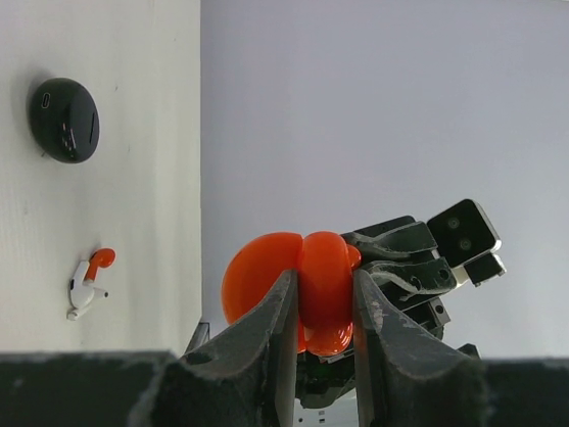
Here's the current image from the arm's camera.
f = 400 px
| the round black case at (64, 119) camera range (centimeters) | 22 |
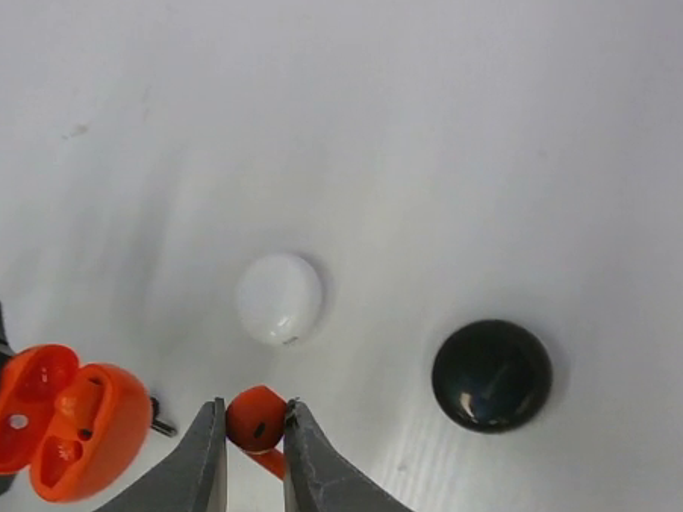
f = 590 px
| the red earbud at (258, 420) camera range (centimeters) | 14 |
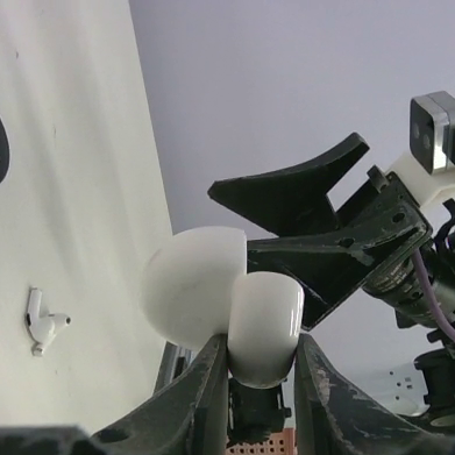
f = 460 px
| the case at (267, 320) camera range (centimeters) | 13 |
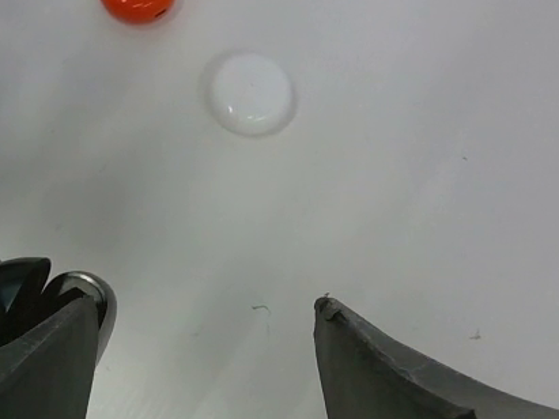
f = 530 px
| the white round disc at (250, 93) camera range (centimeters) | 31 |
